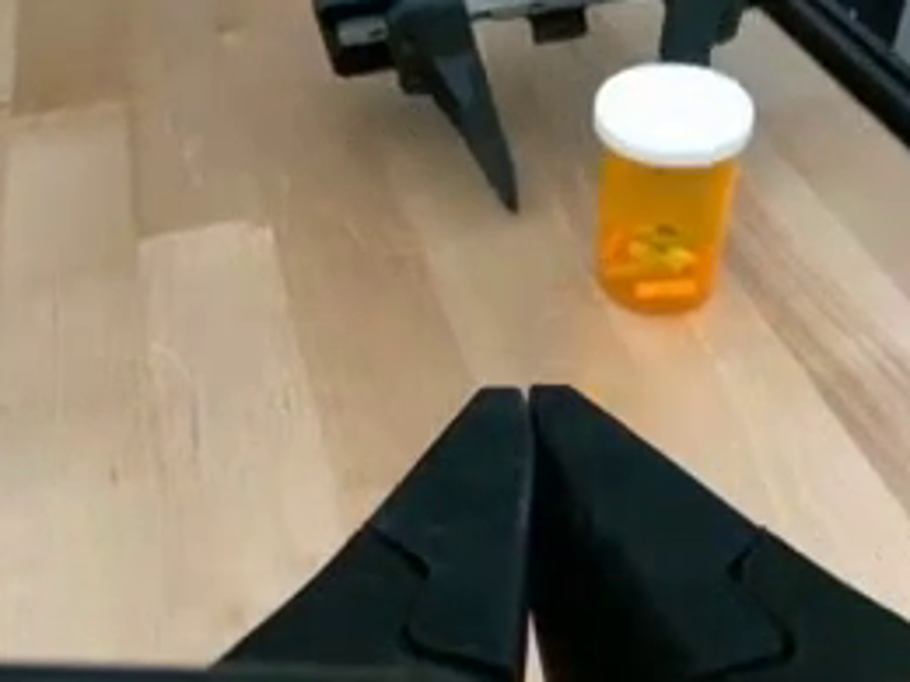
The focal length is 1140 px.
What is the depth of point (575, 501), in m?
0.08
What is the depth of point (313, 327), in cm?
35.9
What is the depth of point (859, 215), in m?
0.39
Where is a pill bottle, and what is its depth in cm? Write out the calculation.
Position in the image: (673, 110)
Endpoints: (675, 64), (675, 313)
Size in pixels = 313 − 64 = 249 px
Physical size ≈ 7.6 cm
Distance from the camera = focal length × physical size / size in pixels = 1140 × 7.6 / 249 = 34.8 cm
